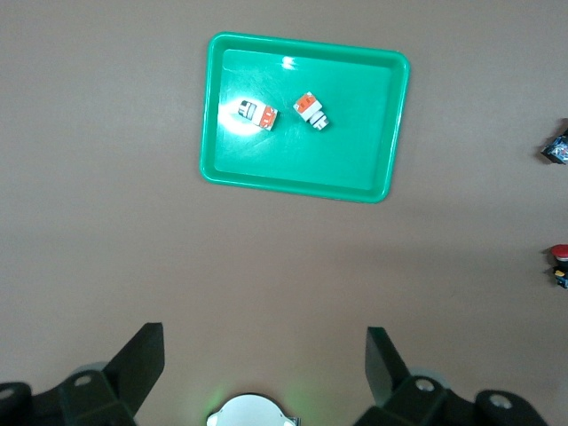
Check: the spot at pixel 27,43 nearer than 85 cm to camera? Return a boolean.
true
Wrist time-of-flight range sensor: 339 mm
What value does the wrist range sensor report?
339 mm
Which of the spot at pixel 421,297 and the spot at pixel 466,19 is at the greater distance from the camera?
the spot at pixel 421,297
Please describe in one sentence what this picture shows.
A robot gripper is positioned above a plain greyish-brown surface that holds a green tray with two small orange and white objects in it, a rounded white object at the bottom edge, and two partly visible small items at the right edge.
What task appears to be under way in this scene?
Possibly sorting small objects into a tray
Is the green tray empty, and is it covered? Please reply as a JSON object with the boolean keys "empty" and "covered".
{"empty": false, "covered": false}
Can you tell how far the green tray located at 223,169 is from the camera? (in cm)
approximately 63.5 cm
